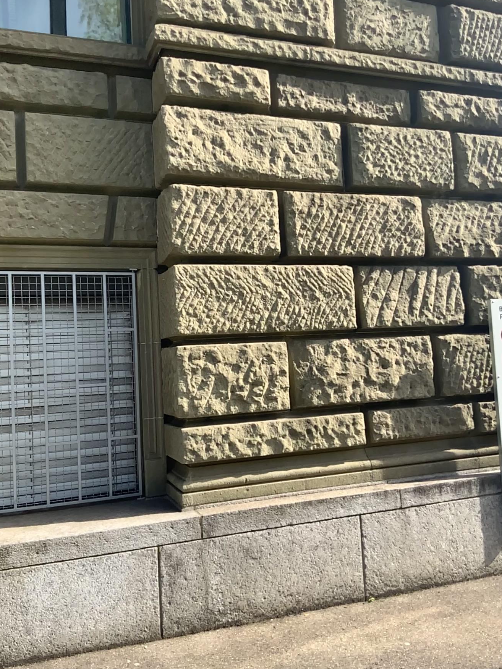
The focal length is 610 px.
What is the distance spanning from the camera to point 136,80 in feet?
13.6

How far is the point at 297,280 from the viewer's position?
4033 millimetres

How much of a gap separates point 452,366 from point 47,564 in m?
2.96

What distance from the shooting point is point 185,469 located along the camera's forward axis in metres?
3.78

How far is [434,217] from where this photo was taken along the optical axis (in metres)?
4.47

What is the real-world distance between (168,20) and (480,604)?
4145 millimetres

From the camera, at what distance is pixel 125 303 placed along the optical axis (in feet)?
13.9

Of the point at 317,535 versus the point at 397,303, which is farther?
the point at 397,303

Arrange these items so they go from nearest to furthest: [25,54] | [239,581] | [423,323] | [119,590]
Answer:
[119,590], [239,581], [25,54], [423,323]

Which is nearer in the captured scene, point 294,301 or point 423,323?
point 294,301

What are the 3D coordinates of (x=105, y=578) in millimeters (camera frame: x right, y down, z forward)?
(-794, 1331, 3351)

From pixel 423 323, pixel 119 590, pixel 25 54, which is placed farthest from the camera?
pixel 423 323

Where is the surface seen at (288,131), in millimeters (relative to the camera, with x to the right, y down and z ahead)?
(257, -1383, 4141)

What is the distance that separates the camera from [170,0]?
388 cm

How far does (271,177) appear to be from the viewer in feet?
13.3

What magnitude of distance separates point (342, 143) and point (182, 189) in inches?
49.4

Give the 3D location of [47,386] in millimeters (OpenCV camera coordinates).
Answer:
(-1344, 346, 4050)

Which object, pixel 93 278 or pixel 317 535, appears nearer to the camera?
pixel 317 535

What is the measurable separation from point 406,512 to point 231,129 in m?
2.78

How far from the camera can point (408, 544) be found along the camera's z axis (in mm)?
4028

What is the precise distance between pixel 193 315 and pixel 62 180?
123cm

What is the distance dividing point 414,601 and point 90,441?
232 cm

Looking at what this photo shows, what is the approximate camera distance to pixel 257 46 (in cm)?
407
